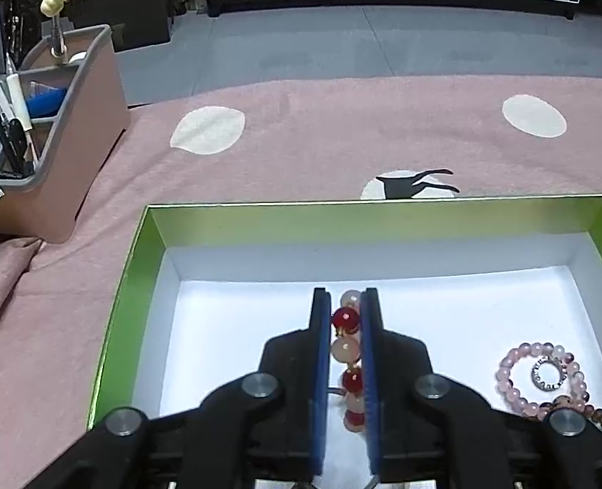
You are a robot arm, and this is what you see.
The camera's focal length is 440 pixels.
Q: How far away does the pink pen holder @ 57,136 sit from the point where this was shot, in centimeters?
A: About 28.6 centimeters.
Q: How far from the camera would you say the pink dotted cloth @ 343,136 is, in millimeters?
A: 377 millimeters or so.
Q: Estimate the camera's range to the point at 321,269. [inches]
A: I'd estimate 10.7 inches.
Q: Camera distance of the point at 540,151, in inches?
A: 14.1 inches from the camera.
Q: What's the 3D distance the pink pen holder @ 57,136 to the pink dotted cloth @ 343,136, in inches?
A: 9.5 inches
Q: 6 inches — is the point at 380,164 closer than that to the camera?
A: No.
